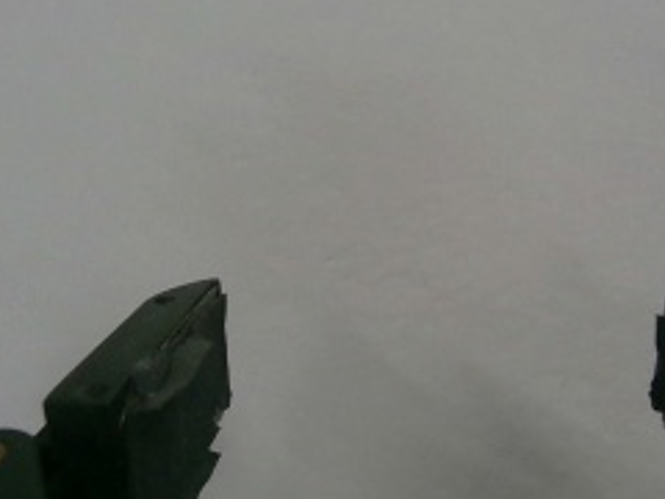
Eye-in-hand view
<question>Compute the norm of the vector from the surface at (x=95, y=81) to the plain white table near (x=428, y=131). It may not be in the frame, in which case answer "NOT_FOUND".</question>
<answer>Approx. 8.9 centimetres.</answer>
<question>For the surface at (x=441, y=447) and the surface at (x=170, y=198), whose distance to the camera is larger?</question>
<answer>The surface at (x=170, y=198).</answer>
<question>Report the depth value at the surface at (x=356, y=181).</question>
<answer>Approx. 15.9 centimetres.</answer>
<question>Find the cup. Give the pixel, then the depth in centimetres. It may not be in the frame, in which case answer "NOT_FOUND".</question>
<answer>NOT_FOUND</answer>
